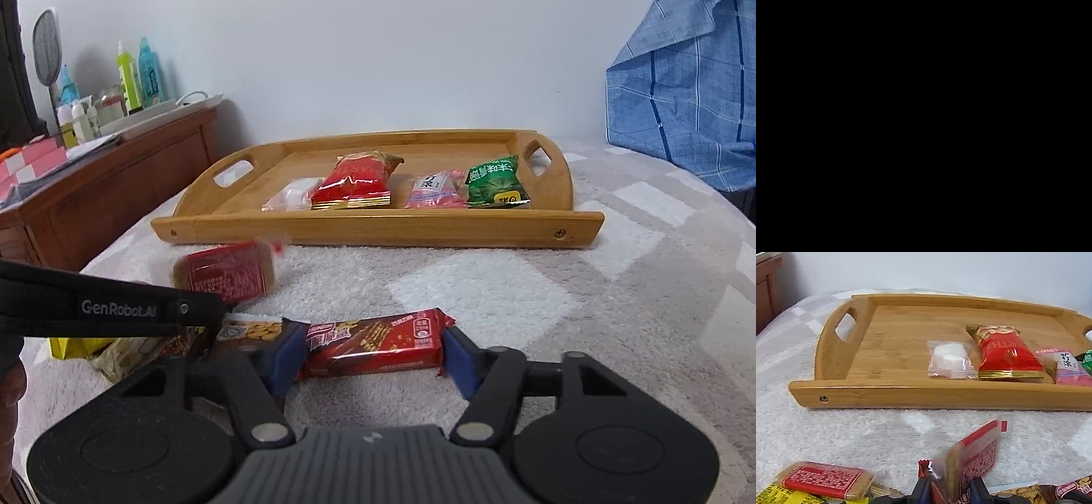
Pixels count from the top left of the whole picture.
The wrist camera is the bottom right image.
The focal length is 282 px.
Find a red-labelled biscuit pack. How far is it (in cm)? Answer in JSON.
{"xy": [975, 457], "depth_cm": 16.4}
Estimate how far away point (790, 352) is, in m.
0.320
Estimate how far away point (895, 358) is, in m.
0.287
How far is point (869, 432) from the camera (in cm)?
21.9
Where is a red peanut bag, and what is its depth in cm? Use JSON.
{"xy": [1004, 353], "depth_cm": 25.4}
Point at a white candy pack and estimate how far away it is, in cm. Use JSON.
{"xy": [951, 359], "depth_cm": 25.9}
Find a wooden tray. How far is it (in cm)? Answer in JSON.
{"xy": [972, 398], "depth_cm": 23.4}
